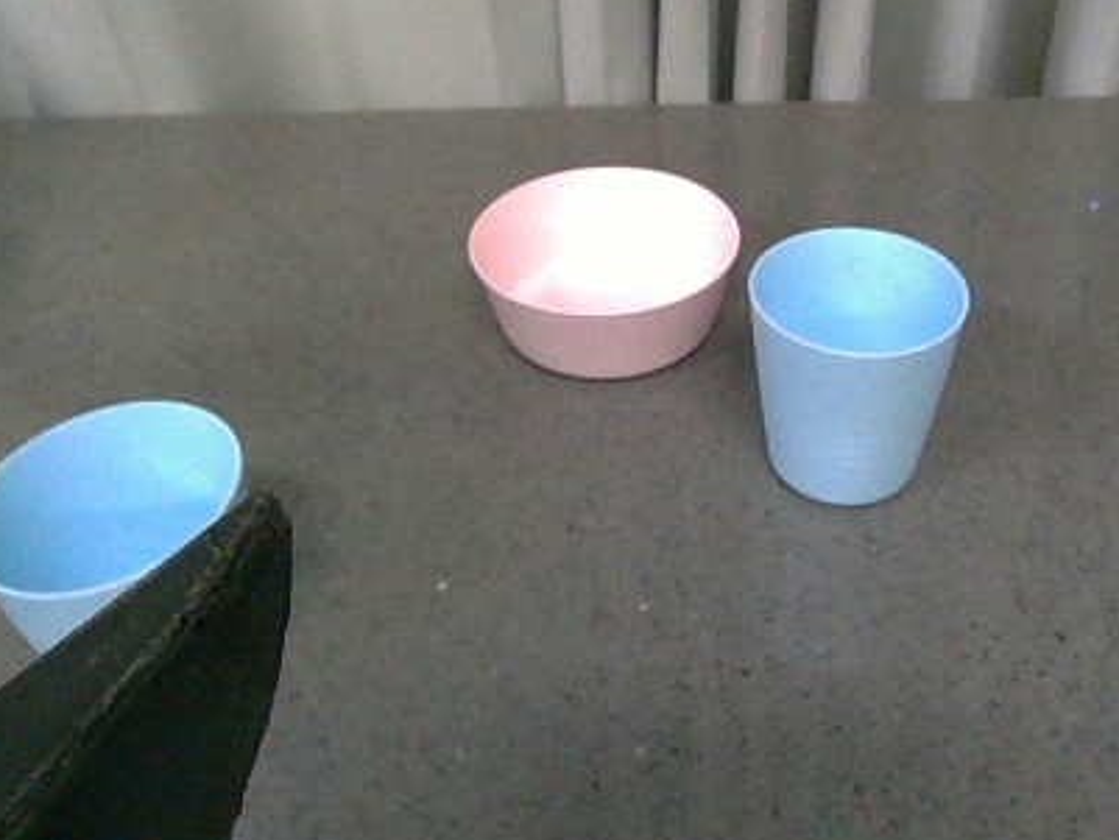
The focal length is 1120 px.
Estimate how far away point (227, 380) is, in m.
0.495
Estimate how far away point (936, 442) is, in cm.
45.5
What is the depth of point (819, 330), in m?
0.440
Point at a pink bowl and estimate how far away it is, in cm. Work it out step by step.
Position in the image: (601, 263)
Edge pixels: (478, 273), (726, 273)
Apparent size = 726 - 478 = 248 px
True size ≈ 11.3 cm
Distance from the camera = focal length × true size / apparent size = 1120 × 11.3 / 248 = 51.0 cm
